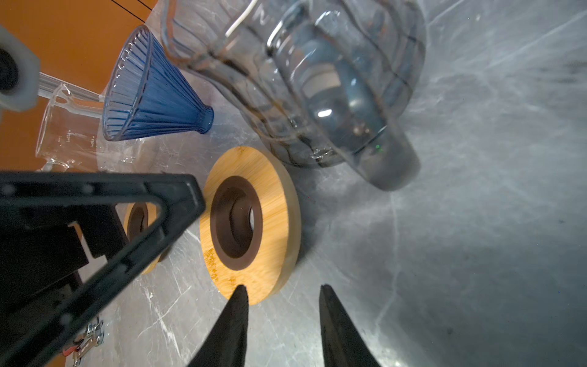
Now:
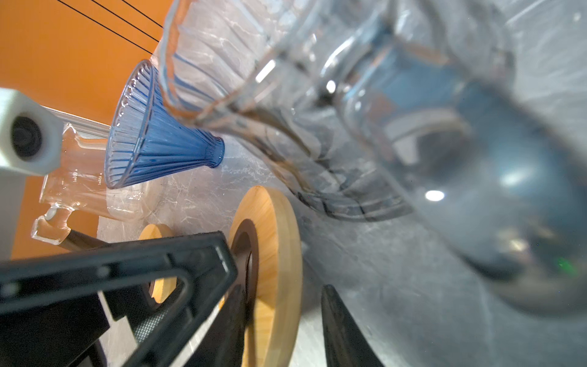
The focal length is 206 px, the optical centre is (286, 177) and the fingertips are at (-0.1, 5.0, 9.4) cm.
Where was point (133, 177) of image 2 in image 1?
[131, 130]
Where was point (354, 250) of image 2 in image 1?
[313, 195]
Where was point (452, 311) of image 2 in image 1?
[375, 233]
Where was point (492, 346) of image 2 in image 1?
[396, 253]
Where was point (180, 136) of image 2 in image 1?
[173, 99]
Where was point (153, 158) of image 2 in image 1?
[149, 115]
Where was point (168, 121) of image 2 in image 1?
[163, 84]
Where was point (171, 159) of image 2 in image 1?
[165, 119]
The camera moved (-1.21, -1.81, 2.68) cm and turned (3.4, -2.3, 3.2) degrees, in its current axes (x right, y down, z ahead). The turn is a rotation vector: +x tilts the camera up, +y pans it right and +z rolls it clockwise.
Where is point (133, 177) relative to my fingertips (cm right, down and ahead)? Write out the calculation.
Same point in image 1: (131, 130)
Lens distortion: small, but non-square pixels can throw off triangulation
Depth: about 14.2 cm
Right of the camera = (x - centre x) * depth / focal length = (133 - 286) * 14.2 / 206 = -10.5 cm
Down from the camera = (y - centre y) * depth / focal length = (177 - 177) * 14.2 / 206 = 0.0 cm
From the fingertips = (right, down, depth) - fingertips = (-10.5, 0.0, 14.2) - (-0.1, 5.0, 9.4) = (-10.4, -5.0, 4.8) cm
Between the fingers? no
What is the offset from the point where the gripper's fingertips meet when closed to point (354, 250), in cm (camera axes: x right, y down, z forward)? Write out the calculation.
Same point in image 1: (313, 195)
Lens distortion: small, but non-square pixels can throw off triangulation
Depth: about 11.2 cm
Right of the camera: about 3.7 cm
Down from the camera: about 3.7 cm
From the fingertips = (right, down, depth) - fingertips = (3.7, 3.7, 11.2) - (-0.1, 5.0, 9.4) = (3.8, -1.3, 1.8) cm
Between the fingers? no
